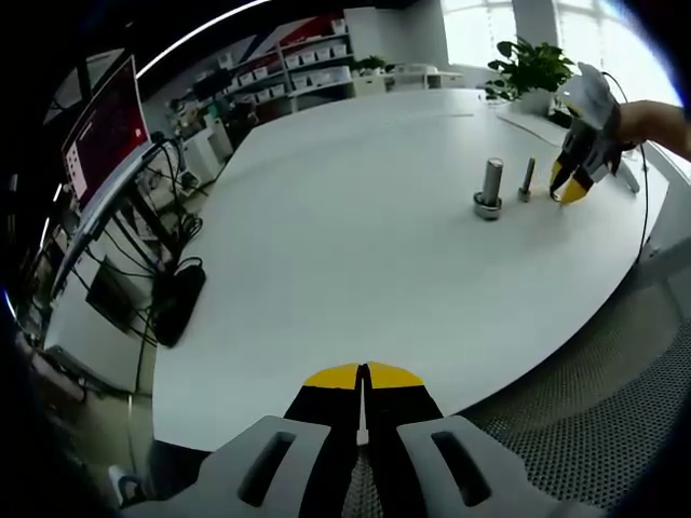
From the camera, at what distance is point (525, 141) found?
363mm

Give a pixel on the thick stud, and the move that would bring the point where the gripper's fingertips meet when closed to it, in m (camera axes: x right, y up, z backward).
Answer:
[491,181], offset (0.144, 0.135, -0.075)

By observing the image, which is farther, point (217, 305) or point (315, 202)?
point (315, 202)

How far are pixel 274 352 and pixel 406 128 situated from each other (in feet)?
1.676

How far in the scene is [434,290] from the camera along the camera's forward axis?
18.6 centimetres

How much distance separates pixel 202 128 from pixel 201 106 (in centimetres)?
47.0

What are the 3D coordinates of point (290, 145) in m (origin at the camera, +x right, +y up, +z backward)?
(-0.171, 0.303, -0.518)

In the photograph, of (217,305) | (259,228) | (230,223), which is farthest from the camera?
(230,223)

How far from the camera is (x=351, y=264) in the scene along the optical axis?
22.2cm

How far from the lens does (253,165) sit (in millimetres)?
484

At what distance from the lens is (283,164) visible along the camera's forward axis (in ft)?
1.415

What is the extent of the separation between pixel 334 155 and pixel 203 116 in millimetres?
4434

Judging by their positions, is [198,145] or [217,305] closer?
[217,305]

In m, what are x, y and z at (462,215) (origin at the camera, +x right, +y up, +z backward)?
(0.121, 0.054, -0.238)

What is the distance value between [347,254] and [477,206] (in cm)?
15.6

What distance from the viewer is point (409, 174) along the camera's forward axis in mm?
312

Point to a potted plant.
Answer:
[529,70]

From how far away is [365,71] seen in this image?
2366 millimetres

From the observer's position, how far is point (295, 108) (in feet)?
7.944

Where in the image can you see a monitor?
(108, 135)
